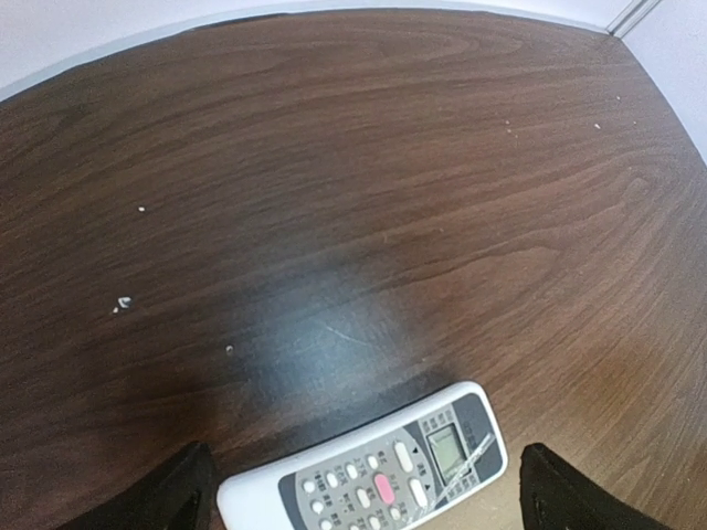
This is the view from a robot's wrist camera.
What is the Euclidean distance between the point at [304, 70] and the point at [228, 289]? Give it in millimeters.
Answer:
154
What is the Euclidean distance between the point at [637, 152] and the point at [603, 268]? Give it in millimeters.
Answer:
195
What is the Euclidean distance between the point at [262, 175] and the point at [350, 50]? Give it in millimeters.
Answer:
128
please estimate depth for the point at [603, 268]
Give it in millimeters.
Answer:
242
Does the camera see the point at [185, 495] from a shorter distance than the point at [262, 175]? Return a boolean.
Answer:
true
